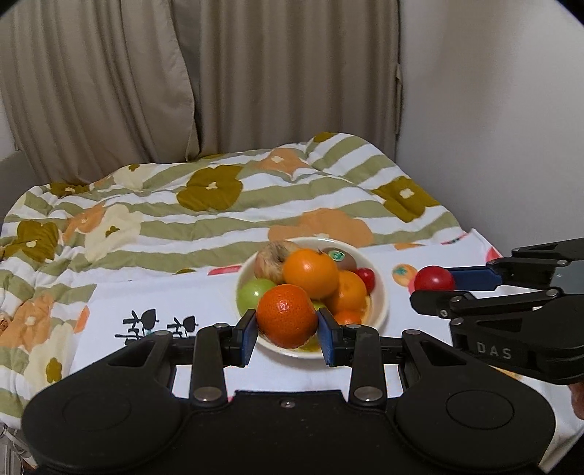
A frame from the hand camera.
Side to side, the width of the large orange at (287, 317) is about 3 cm.
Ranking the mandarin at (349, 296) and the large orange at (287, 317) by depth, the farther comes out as the mandarin.
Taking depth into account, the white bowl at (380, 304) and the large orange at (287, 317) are 22 cm apart.
